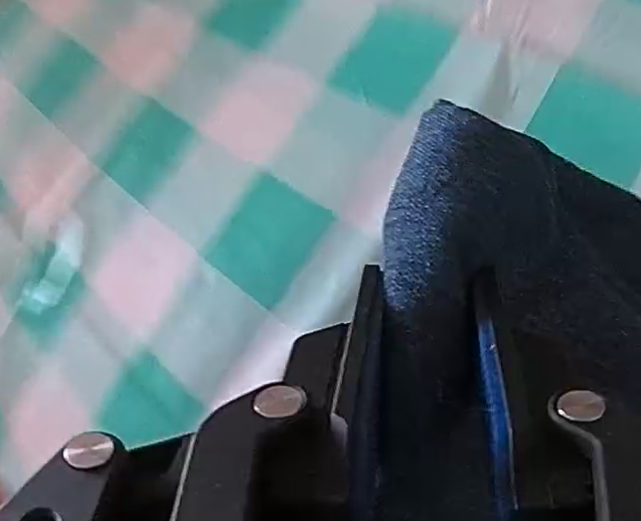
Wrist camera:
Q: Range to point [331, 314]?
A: 10.8 in
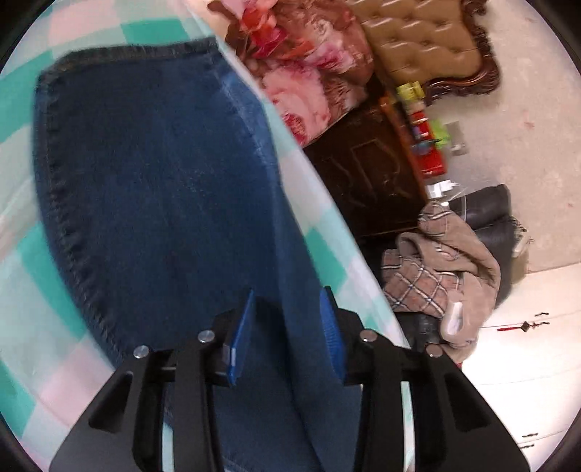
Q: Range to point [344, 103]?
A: 23.4 in
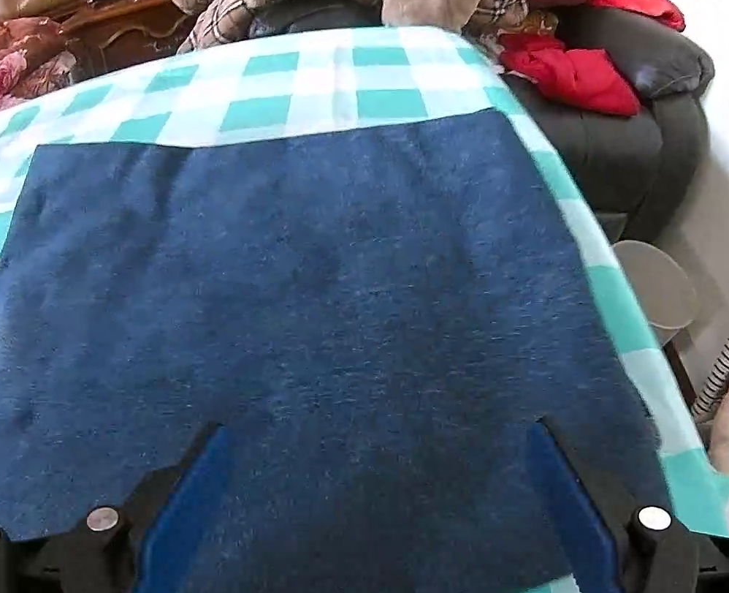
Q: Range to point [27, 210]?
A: 9.5 in
